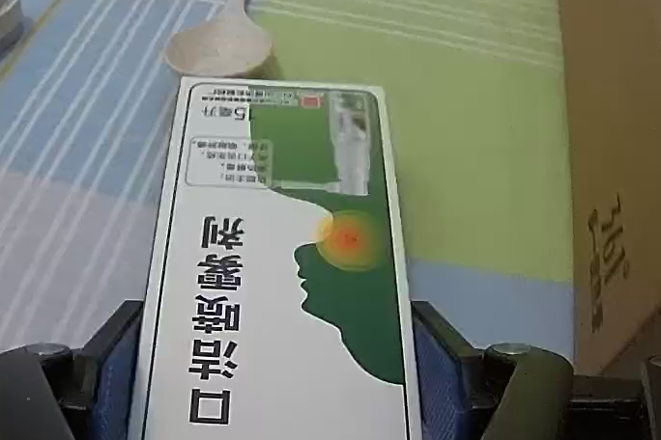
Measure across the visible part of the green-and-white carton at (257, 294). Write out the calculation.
Actual size ≈ 4.8 cm
Edge pixels: (147, 291), (408, 299)
Size in pixels = √((408 − 147)² + (299 − 291)²) = 261 px
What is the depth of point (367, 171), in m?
0.153
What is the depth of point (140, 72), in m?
0.241
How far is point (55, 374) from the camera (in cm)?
9.5
